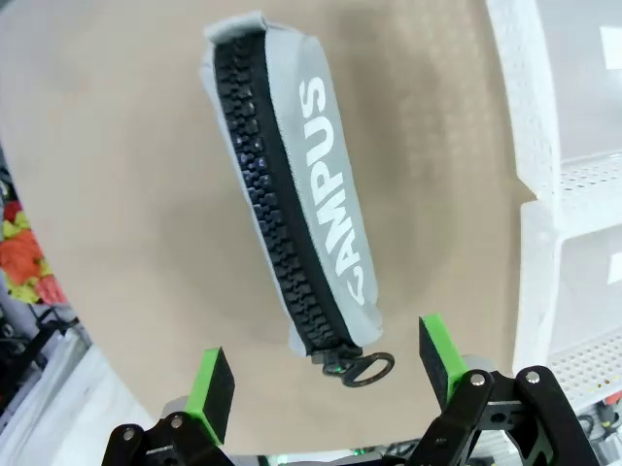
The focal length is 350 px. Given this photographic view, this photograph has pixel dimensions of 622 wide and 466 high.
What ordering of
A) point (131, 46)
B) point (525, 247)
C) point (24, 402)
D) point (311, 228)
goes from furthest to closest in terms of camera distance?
point (24, 402), point (525, 247), point (131, 46), point (311, 228)

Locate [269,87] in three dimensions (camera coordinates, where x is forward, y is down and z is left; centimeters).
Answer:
(15.2, -7.1, 1.6)

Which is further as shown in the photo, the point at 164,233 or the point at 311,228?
the point at 164,233

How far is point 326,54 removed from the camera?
0.702 ft

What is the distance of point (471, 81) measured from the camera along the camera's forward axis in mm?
214

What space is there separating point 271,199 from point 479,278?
203 mm

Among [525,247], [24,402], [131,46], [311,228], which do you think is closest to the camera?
[311,228]

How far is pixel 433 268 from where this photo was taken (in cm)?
27.3

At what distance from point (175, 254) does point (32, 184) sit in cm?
15.1

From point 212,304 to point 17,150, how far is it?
22.9 centimetres

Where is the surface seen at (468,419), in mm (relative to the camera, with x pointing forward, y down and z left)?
(87, 53, -49)

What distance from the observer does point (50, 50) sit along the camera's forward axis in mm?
202

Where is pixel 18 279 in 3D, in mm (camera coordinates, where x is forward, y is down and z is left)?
(1052, 151, 1119)

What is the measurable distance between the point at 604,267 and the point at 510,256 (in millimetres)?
146

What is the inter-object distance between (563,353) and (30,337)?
7.383 ft

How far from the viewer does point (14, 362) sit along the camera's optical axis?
115.0 centimetres

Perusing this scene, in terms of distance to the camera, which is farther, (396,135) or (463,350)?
(463,350)

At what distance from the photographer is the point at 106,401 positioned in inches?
51.89

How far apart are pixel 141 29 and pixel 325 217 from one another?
191mm

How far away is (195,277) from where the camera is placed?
0.918ft

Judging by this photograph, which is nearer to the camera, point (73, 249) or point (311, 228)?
point (311, 228)

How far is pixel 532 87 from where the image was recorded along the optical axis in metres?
0.215

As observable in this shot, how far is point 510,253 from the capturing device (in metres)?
0.264
